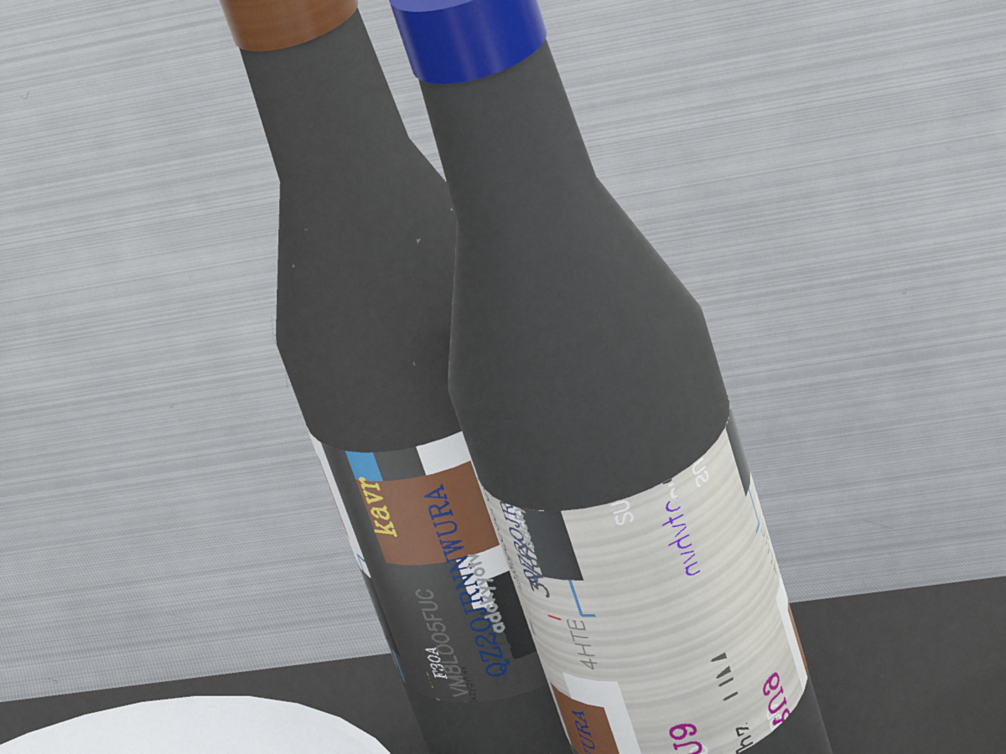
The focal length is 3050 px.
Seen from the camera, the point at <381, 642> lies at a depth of 125.5 cm.
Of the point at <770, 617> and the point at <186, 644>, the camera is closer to the point at <770, 617>.
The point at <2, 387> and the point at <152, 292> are 8.4 cm apart.
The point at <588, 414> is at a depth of 65.9 cm.
